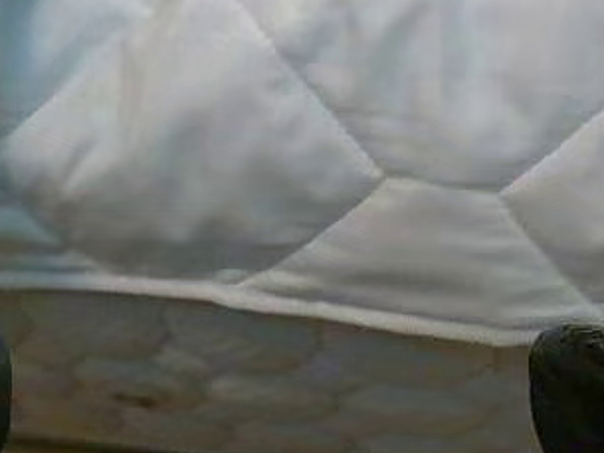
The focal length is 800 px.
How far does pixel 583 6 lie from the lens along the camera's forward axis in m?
0.248

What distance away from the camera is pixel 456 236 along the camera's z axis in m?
0.269

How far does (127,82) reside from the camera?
10.84 inches

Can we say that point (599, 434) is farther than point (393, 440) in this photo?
No

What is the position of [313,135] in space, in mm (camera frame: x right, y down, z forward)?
(3, -29, 265)

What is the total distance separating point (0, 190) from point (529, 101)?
0.621 ft

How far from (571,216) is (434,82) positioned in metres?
0.060

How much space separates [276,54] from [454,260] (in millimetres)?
90

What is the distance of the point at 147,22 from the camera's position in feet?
0.904

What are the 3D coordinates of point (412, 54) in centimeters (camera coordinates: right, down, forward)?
(3.3, -5.2, 25.6)

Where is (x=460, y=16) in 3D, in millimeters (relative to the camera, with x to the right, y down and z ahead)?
(47, -63, 253)

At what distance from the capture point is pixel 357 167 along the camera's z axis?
0.873ft

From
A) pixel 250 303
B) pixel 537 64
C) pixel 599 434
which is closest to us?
pixel 599 434

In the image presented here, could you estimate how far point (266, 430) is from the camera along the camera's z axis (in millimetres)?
441

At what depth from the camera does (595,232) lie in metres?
0.262

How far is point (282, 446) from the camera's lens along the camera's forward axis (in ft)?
1.518

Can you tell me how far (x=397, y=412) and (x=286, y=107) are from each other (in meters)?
0.183

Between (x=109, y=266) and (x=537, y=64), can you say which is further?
(x=109, y=266)

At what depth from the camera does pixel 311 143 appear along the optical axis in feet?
0.872

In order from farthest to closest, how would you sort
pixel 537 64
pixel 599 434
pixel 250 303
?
pixel 250 303 > pixel 537 64 > pixel 599 434

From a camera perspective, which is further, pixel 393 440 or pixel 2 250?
pixel 393 440

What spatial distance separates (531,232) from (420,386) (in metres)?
0.114

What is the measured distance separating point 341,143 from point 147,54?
73 mm
